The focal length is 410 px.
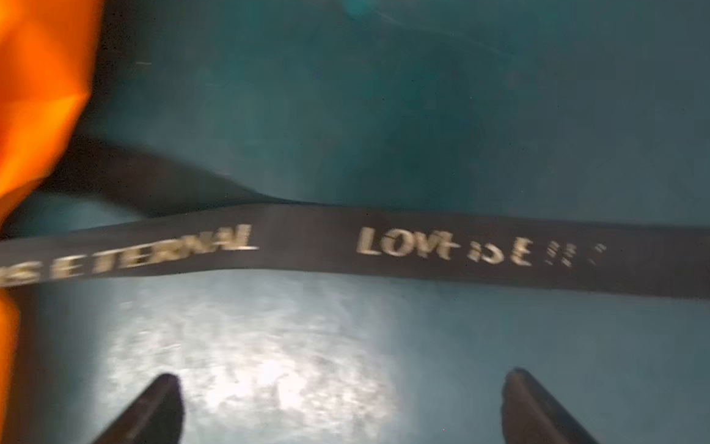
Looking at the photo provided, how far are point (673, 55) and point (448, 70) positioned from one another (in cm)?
8.5

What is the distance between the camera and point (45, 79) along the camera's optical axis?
0.377ft

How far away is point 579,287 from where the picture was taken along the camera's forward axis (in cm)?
16.9

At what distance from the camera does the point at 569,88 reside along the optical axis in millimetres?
160

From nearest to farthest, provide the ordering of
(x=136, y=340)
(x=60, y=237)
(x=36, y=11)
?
(x=36, y=11) → (x=60, y=237) → (x=136, y=340)

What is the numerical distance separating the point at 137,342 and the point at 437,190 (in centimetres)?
13.4

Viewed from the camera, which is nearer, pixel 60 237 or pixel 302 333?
pixel 60 237

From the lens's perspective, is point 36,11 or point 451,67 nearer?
point 36,11

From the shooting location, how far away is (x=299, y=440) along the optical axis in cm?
17.6

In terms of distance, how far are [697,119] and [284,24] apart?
163mm

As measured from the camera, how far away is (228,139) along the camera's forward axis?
16.0 centimetres

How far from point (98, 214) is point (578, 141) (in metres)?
0.193

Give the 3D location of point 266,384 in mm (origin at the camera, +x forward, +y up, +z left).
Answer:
(173, -60, 36)

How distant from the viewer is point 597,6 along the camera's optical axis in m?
0.155

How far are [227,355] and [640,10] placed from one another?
20.6 cm

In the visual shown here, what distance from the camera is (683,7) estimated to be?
15.6 centimetres

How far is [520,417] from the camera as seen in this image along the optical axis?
0.092 metres

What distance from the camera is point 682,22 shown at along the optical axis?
6.17 inches

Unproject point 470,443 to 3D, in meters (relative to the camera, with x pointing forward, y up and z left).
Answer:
(0.177, -0.079, -0.045)

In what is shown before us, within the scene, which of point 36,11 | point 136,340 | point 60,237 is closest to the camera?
point 36,11

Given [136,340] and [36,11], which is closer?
[36,11]

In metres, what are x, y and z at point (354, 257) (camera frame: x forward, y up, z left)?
(0.166, -0.012, 0.001)

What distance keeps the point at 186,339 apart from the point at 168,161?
6.8 centimetres
